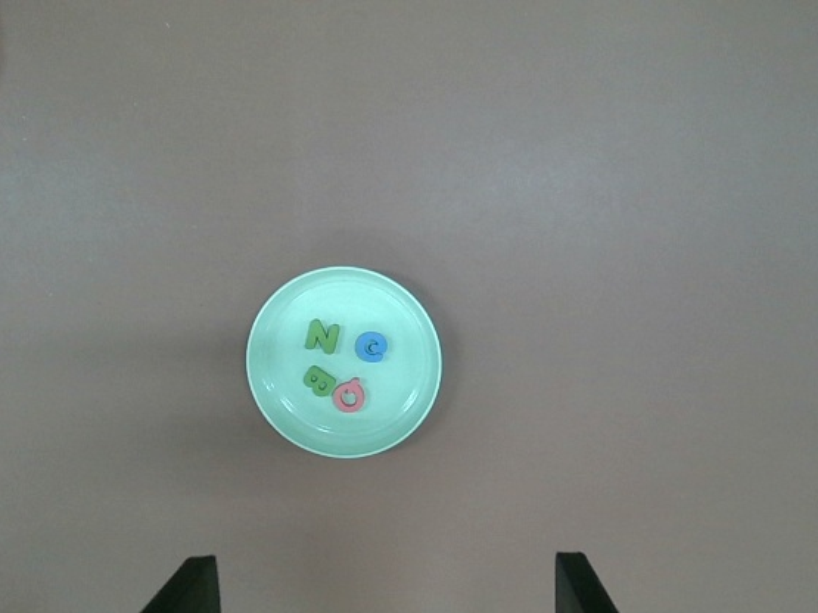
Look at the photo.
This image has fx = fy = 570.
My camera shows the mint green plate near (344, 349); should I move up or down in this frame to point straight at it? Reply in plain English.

Camera frame says up.

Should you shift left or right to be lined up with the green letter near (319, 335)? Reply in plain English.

Looks like left.

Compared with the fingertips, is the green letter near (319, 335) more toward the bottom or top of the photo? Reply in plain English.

The green letter near (319, 335) is nearer the top of the photo than the fingertips.

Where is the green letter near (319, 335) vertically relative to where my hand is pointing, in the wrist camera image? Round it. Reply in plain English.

Shift 0.03 meters up to line up.

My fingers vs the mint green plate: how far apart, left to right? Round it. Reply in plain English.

From here, 0.07 meters left.

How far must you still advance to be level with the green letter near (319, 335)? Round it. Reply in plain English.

Roughly 0.44 meters ahead of the tips.

